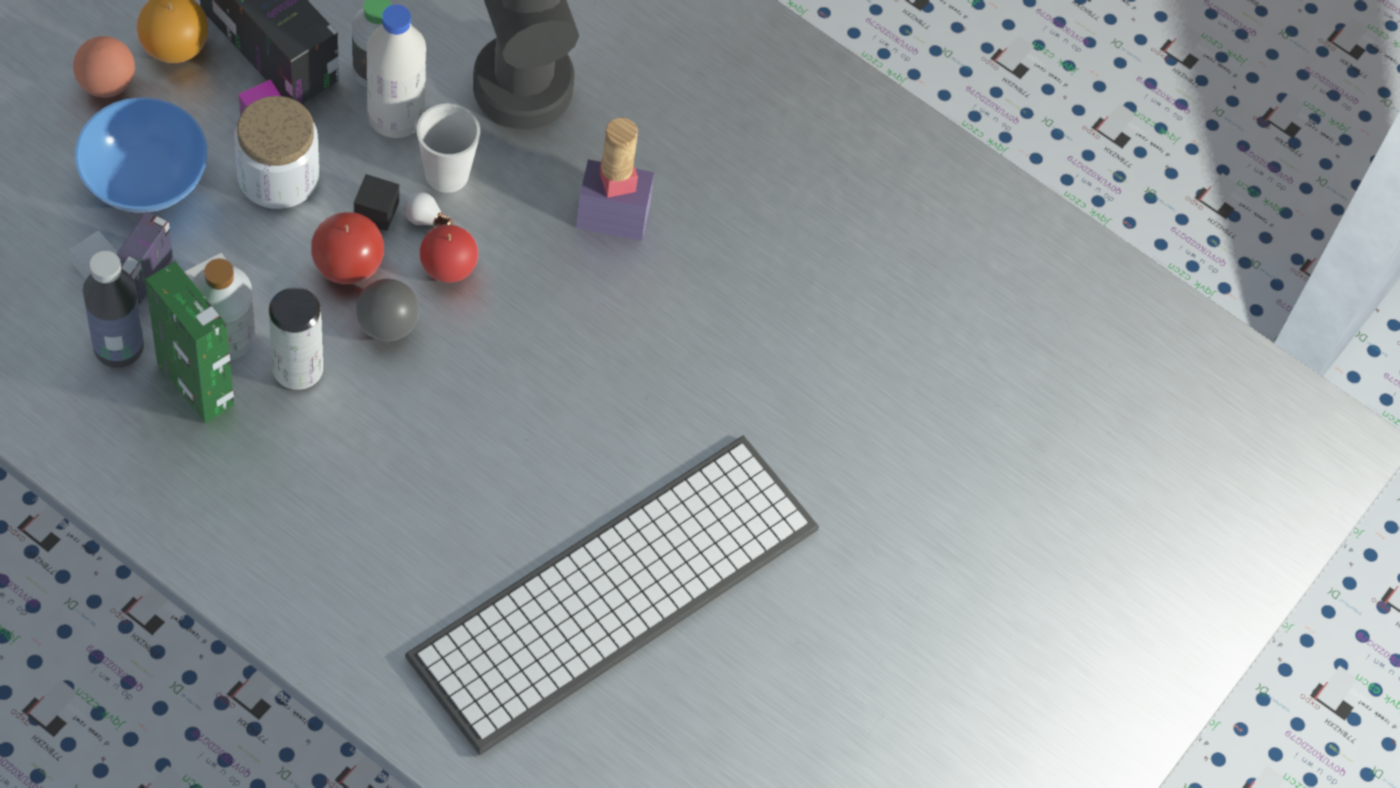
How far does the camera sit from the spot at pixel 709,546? 10.3 feet.
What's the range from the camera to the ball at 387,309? 10.4 feet.
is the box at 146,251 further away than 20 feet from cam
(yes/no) No.
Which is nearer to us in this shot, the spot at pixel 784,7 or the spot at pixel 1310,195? The spot at pixel 784,7.
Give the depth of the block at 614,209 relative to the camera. 10.7 feet.
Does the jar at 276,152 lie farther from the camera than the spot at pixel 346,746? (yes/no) No.
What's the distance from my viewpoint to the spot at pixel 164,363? 10.4 feet.
